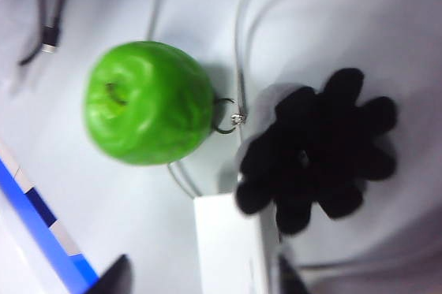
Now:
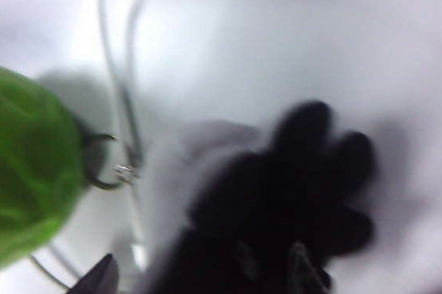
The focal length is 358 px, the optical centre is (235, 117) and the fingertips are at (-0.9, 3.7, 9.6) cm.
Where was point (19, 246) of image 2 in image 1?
[179, 142]
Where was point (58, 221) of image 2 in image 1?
[197, 138]
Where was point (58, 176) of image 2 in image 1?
[203, 110]
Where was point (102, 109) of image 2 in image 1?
[226, 83]
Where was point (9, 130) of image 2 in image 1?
[186, 77]
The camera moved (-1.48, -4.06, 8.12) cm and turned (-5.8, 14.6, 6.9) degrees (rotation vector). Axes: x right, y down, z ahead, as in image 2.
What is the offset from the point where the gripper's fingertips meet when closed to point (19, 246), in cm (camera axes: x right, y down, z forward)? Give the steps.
Match in image 1: (179, 142)
Lens distortion: small
Without the rotation = (179, 142) rotated by (5.8, -14.6, -6.9) degrees = (81, 119)
Shift in y = 119 − 246 = -127 px
Pixels from centre = 119 − 117 = 2 px
Depth = (focal length × move down − pixels from centre × move ahead) ÷ shift = (358 × (-4.06) − 2 × 8.12) ÷ (-127) = (-1453.48 − 16.24) ÷ (-127) = -1469.72 ÷ (-127) = 11.6 cm
Right of the camera = (x − centre x) × depth ÷ focal length = (19 − 235) × 11.6 ÷ 358 = -7.0 cm
Down from the camera = (y − centre y) × depth ÷ focal length = (246 − 117) × 11.6 ÷ 358 = 4.2 cm
Offset = (right, down, depth) − fingertips = (-7.0, 4.2, 11.6) − (-0.9, 3.7, 9.6) = (-6.1, 0.5, 2.0) cm
Between the fingers? no
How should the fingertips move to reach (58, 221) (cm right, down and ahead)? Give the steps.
Match in image 1: (197, 138)
Lens distortion: small
Without the rotation = (197, 138) rotated by (5.8, -14.6, -6.9) degrees = (101, 112)
Shift in y = 112 − 221 = -109 px
Pixels from centre = 112 − 117 = -5 px
Depth = (focal length × move down − pixels from centre × move ahead) ÷ shift = (358 × (-4.06) − (-5) × 8.12) ÷ (-109) = (-1453.48 − (-40.6)) ÷ (-109) = -1412.88 ÷ (-109) = 13.0 cm
Right of the camera = (x − centre x) × depth ÷ focal length = (58 − 235) × 13.0 ÷ 358 = -6.4 cm
Down from the camera = (y − centre y) × depth ÷ focal length = (221 − 117) × 13.0 ÷ 358 = 3.8 cm
Offset = (right, down, depth) − fingertips = (-6.4, 3.8, 13.0) − (-0.9, 3.7, 9.6) = (-5.5, 0.1, 3.4) cm
Between the fingers? no
